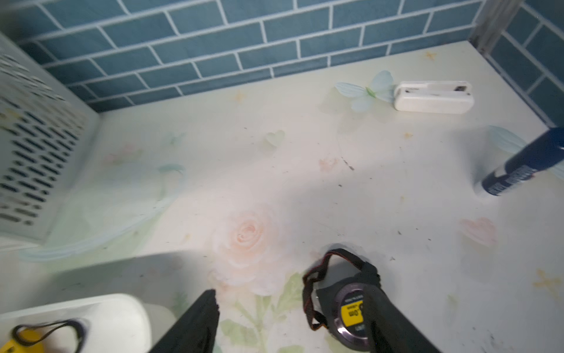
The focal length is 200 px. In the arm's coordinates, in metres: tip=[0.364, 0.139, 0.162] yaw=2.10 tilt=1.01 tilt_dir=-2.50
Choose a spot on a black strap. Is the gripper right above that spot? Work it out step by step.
Black strap: at (312, 314)
Where the gripper would land: (307, 303)
Offset right in the image ≈ 0.004 m
Offset up in the image ≈ -0.008 m
Image right, in the arm's axes = (cos(yaw), sin(yaw)) = (cos(2.10), sin(2.10)) = (-0.505, 0.863)
Image up, in the arm's axes = (-sin(yaw), cos(yaw)) = (-0.863, -0.505)
Move = offset right × image right + offset up × image up = 0.004 × (-0.505, 0.863) + (-0.008) × (-0.863, -0.505) = (0.005, 0.007) m
Target = tip + move = (0.364, 0.139) + (0.005, 0.007) = (0.369, 0.146) m
Distance to move = √(0.005² + 0.007²) = 0.009 m
Lined up (within 0.02 m)? 0.009 < 0.02, so yes
